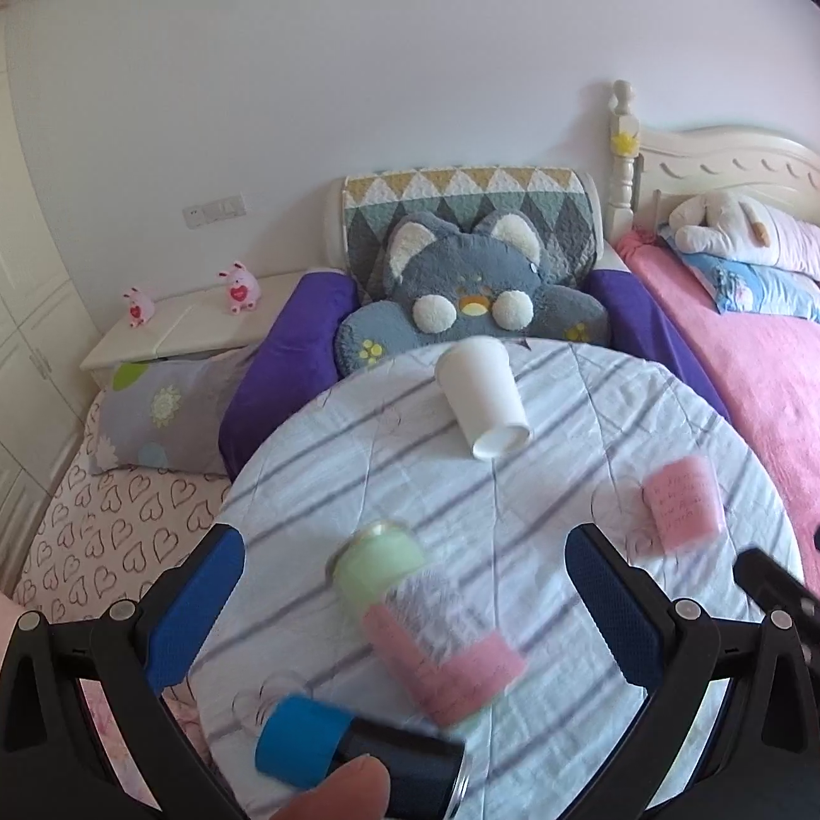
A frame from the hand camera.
**Question:** Because of the pink container at x=682, y=494, which side of the frame is the risky lane, left or right?
**Answer:** right

**Question:** If the white paper cup is nudged a bit to the right in the camera view, does the horizontal gap between it and the blue cap at x=300, y=735 shrink?
**Answer:** no

**Question:** If y increases upward from the bottom of the image, is the y of the white paper cup minus the y of the blue cap at x=300, y=735 negative or positive?
**Answer:** positive

**Question:** If paper is unrolled rightward across the image from beyond both, which of the blue cap at x=300, y=735 or the white paper cup vanishes under it second?
**Answer:** the white paper cup

**Question:** If objects were handed over in order from the top of the image to the bottom, which of the white paper cup or the blue cap at x=300, y=735 would be handed over last?
**Answer:** the blue cap

**Question:** If a depth map placed the blue cap at x=300, y=735 at the distance where the white paper cup really is, would the mapped distance for the blue cap at x=300, y=735 be too high or too low?
**Answer:** too high

